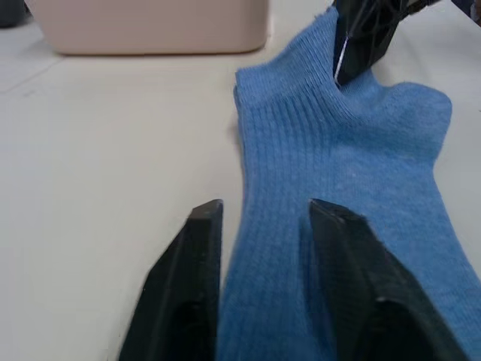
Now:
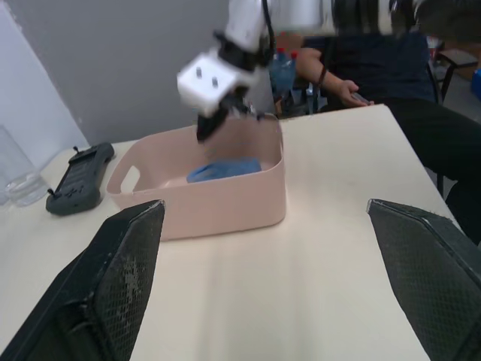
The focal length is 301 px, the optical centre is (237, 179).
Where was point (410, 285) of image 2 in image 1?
on the gripper
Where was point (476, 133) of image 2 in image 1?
out of view
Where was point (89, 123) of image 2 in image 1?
out of view
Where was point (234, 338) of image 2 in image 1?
[136, 151]
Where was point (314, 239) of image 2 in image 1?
hidden
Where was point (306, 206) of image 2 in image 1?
hidden
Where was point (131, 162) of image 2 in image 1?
out of view
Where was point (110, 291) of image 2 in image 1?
on the gripper
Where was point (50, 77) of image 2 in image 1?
out of view
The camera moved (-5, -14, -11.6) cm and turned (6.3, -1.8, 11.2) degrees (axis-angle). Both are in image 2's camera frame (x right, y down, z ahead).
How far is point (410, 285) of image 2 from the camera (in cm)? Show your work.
Match in image 1: it moves with the camera, so can't triangulate
Depth by eye ≈ 7.8 cm
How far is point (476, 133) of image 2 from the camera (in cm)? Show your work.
Match in image 1: out of view, so can't triangulate
Depth by eye ≈ 86.0 cm
